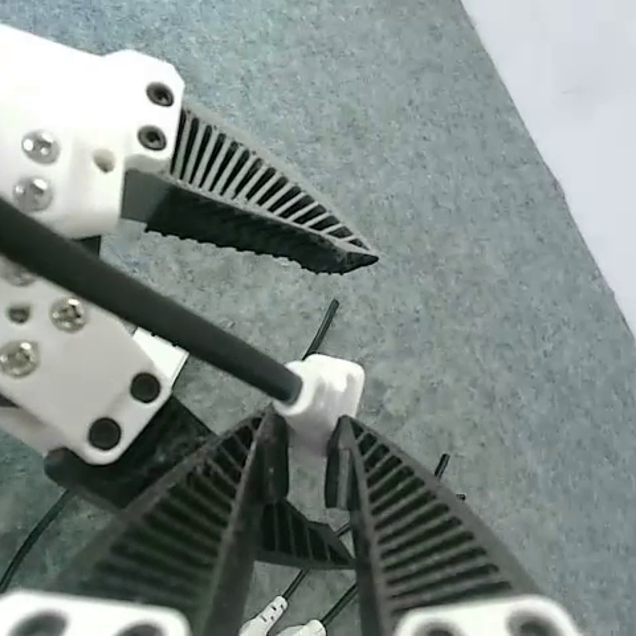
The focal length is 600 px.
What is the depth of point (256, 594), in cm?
30.4
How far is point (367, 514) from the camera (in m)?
0.096
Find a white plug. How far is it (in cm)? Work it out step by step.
Pixel: (323, 384)
Edge pixels: (303, 444), (332, 357)
Span in the image = sqrt((332 - 303)**2 + (444 - 357)**2) = 92 px
Actual span ~ 2.0 cm
Depth = focal length * actual span / span in the image = 600 * 2.0 / 92 = 13.0 cm
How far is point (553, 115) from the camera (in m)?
0.532
